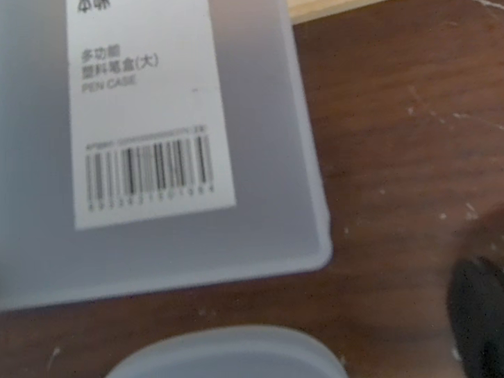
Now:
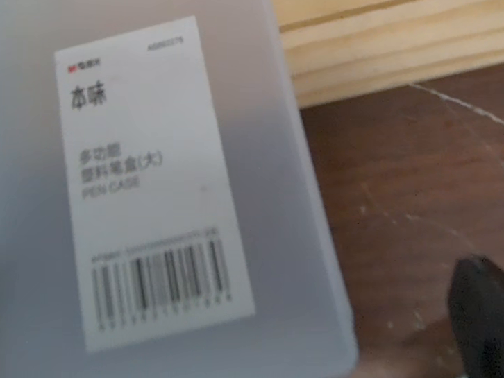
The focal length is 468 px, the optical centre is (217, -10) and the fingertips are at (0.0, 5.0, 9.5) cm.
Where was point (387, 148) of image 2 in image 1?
[432, 52]
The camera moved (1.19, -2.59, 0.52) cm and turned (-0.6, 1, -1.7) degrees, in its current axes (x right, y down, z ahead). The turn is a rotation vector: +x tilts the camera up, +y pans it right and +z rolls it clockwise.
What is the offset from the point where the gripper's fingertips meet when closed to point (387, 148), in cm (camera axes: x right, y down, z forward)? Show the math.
In image 1: (432, 52)
Lens distortion: small
Corrected for the turn = (432, 52) rotated by (0.6, -1, 1.7) degrees = (420, 53)
Shift in y = 53 - 148 = -95 px
Pixels from centre = 53 - (-10) = 63 px
Depth = (focal length × move down - pixels from centre × move ahead) / shift = (468 × (-2.59) - 63 × 0.52) / (-95) = (-1212.12 - 32.76) / (-95) = -1244.88 / (-95) = 13.1 cm
Right of the camera ≈ 4.8 cm
Down from the camera ≈ 4.1 cm
From the fingertips = (right, down, depth) - fingertips = (4.8, 4.1, 13.1) - (0.0, 5.0, 9.5) = (4.8, -0.9, 3.6) cm
Between the fingers? no
